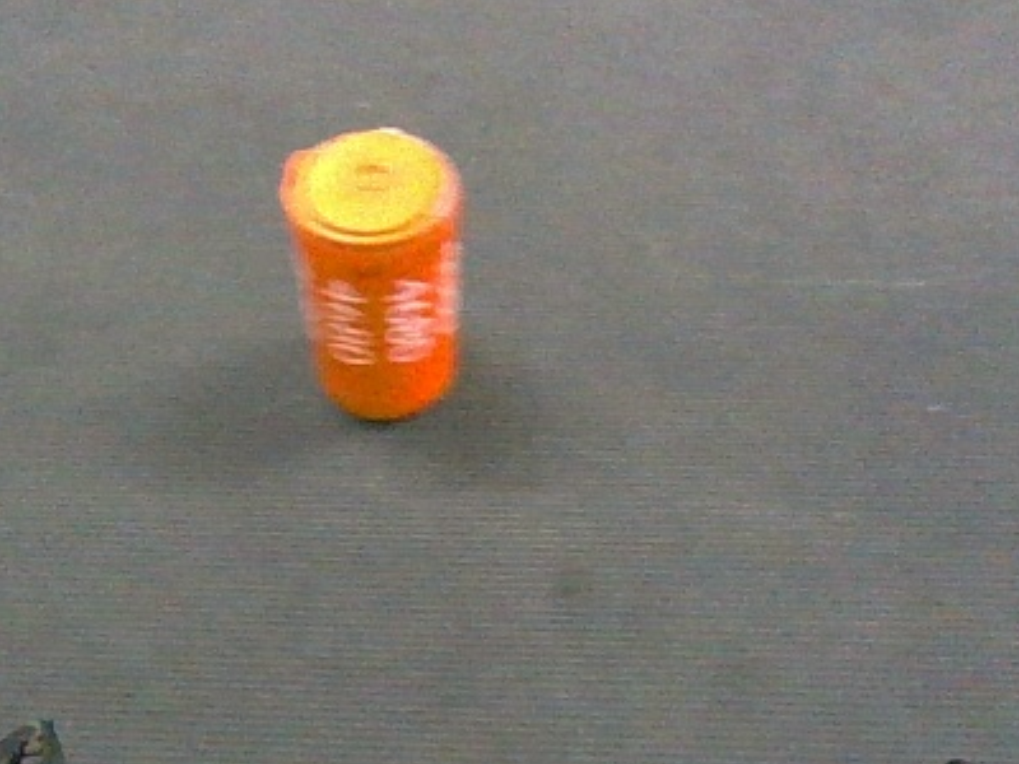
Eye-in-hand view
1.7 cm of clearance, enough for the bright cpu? not in view
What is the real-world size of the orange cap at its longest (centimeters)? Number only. 8.4
